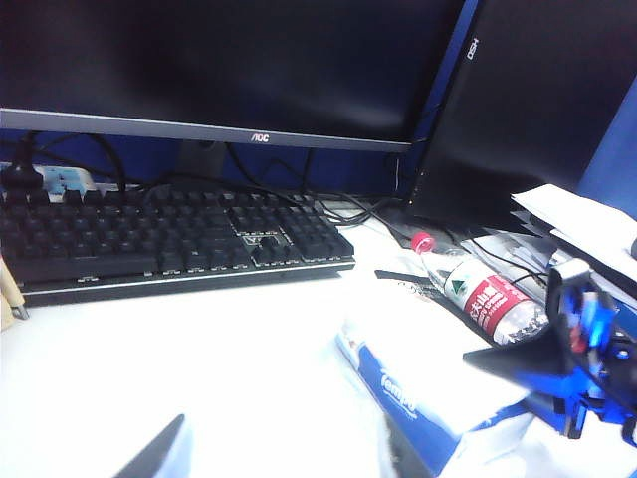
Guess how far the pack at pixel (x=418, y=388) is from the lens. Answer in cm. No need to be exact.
35 cm
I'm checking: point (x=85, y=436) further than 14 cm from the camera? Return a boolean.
True
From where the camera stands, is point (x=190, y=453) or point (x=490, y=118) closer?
Point (x=190, y=453)
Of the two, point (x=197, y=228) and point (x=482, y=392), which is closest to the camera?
Point (x=482, y=392)
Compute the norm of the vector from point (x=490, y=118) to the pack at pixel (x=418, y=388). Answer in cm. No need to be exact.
50 cm
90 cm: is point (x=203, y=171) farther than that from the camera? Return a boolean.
False
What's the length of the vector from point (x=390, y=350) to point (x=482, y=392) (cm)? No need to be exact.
8 cm
